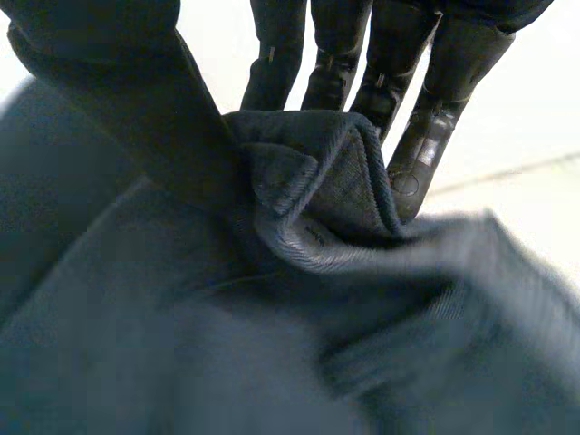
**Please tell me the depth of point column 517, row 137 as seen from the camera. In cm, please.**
In this image, the depth of point column 517, row 137 is roughly 77.1cm.

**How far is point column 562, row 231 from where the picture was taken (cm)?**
In this image, the depth of point column 562, row 231 is roughly 64.8cm.

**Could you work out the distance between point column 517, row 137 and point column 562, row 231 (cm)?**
The direct distance between point column 517, row 137 and point column 562, row 231 works out to 23.4cm.

